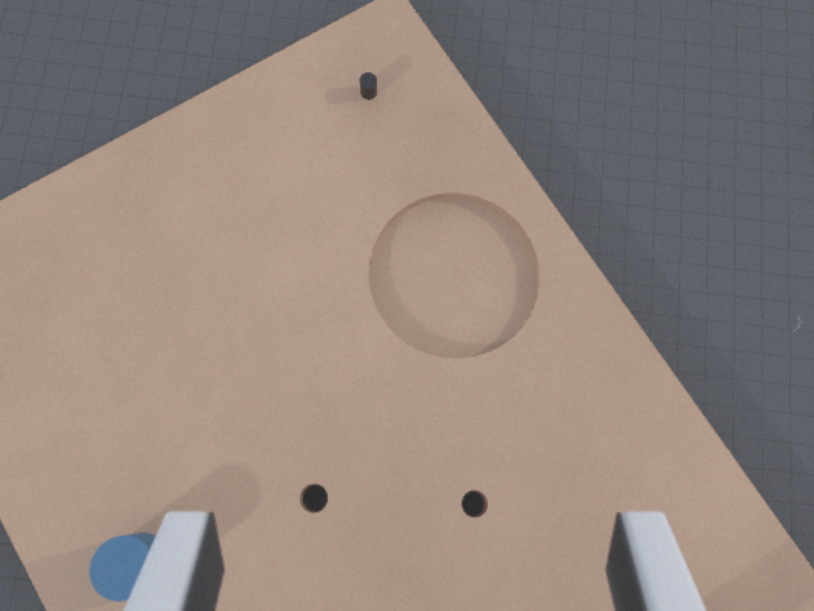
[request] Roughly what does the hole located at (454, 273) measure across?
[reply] about 5 centimetres
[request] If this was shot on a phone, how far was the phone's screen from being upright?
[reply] about 77 degrees
